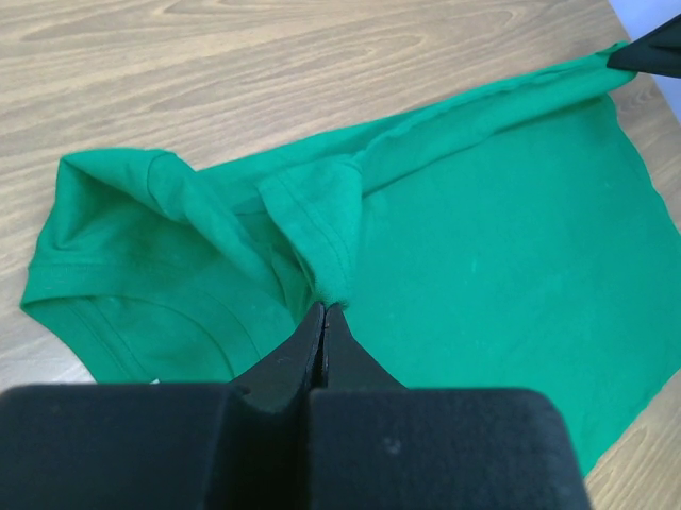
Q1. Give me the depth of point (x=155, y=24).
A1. 12.4 inches

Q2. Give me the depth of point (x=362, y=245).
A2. 13.1 inches

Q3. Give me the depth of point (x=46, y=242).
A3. 9.7 inches

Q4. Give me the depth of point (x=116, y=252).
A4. 10.4 inches

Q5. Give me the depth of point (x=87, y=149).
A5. 10.8 inches

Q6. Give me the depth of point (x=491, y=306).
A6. 14.7 inches

